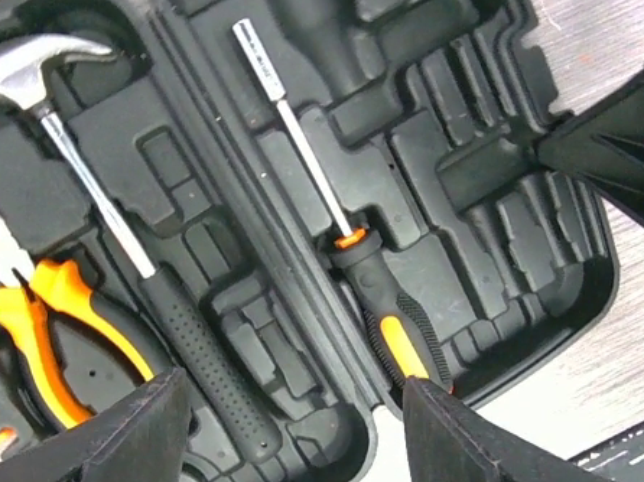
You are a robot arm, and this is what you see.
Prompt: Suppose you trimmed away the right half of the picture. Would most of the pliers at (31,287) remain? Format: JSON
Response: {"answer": "yes"}

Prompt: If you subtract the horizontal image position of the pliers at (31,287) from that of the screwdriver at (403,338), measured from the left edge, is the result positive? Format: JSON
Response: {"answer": "yes"}

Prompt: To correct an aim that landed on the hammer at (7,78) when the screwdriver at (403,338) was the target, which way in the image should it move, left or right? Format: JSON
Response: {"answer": "right"}

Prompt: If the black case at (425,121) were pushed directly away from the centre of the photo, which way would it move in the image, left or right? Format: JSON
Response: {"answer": "right"}

